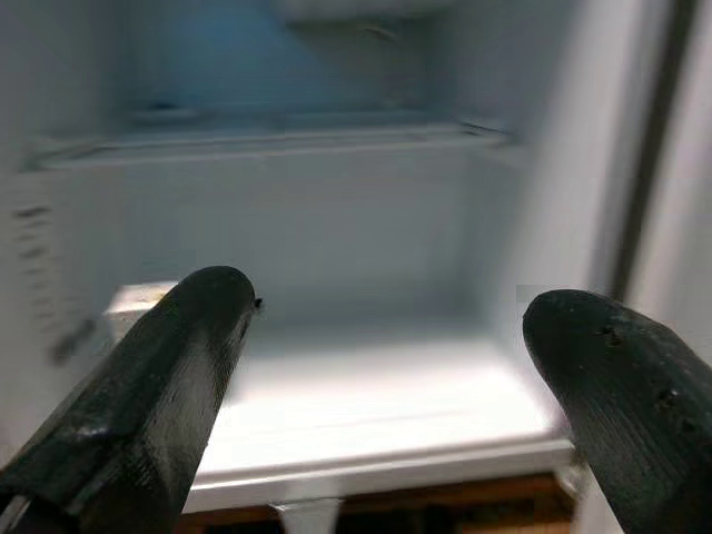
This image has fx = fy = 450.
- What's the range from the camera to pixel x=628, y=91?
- 221mm
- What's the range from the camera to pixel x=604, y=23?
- 232mm
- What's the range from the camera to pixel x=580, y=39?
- 250mm
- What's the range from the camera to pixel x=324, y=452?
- 289mm
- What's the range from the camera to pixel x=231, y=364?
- 91mm
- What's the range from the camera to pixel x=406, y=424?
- 307mm
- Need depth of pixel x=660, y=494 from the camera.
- 64mm
